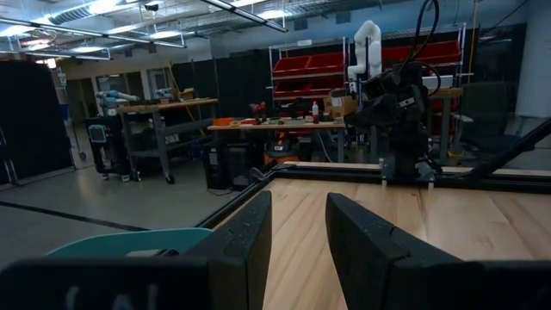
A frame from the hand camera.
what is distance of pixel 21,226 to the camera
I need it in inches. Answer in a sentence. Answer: Pixel 21,226 is at a depth of 97.9 inches.
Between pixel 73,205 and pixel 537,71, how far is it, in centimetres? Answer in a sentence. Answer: Measured point to point, pixel 537,71 and pixel 73,205 are 580.1 centimetres apart.
